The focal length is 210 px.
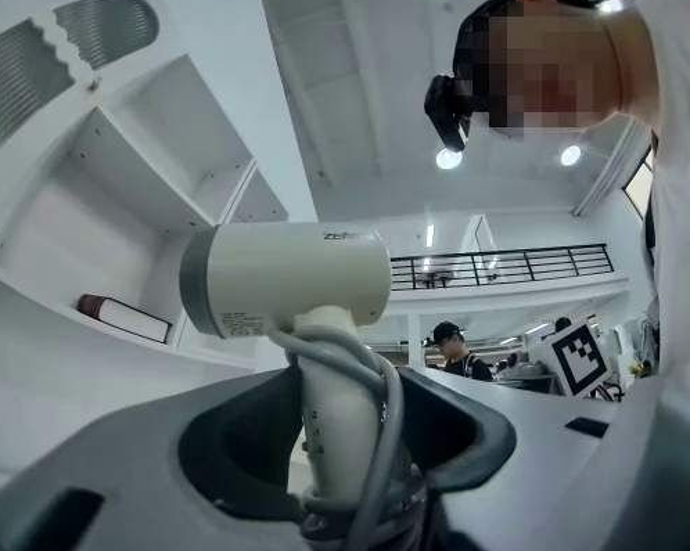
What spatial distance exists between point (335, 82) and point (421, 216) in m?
3.465

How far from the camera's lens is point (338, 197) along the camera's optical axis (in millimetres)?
5400

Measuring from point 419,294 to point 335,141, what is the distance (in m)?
3.911

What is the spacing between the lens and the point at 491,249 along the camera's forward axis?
428.2 cm

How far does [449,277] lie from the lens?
4.128m

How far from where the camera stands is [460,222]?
4680 mm

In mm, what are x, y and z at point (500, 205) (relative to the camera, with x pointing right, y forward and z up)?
(3715, 4145, 1632)

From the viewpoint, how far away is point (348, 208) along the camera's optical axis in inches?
202.92

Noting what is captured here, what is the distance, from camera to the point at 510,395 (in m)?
0.054

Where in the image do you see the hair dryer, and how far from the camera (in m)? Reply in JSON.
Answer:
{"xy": [284, 278], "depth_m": 0.102}

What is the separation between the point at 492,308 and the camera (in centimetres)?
329.9

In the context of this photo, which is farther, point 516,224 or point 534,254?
point 516,224

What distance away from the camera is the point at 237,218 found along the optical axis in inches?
34.58

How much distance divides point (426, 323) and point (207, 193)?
418.0cm

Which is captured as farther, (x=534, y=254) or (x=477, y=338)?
(x=477, y=338)

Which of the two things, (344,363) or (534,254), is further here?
(534,254)

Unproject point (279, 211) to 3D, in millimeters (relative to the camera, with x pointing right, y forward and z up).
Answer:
(-285, 857, 277)

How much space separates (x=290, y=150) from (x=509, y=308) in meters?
4.130
